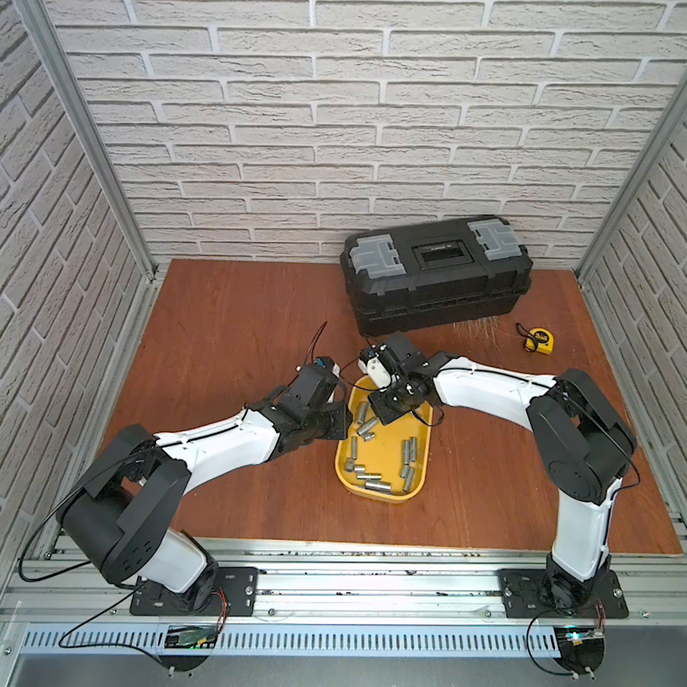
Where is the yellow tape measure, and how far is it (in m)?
(538, 340), 1.060 m
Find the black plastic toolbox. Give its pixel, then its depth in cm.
(408, 280), 97.4 cm
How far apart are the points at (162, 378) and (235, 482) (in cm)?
30.3
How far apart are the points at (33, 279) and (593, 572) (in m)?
1.009
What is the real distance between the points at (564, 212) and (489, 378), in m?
0.714
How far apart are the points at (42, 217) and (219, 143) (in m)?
0.378
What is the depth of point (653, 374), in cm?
99.5
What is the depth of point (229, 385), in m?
1.008
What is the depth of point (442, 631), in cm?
72.9
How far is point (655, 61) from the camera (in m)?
0.858
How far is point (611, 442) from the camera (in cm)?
52.2
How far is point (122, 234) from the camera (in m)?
1.136
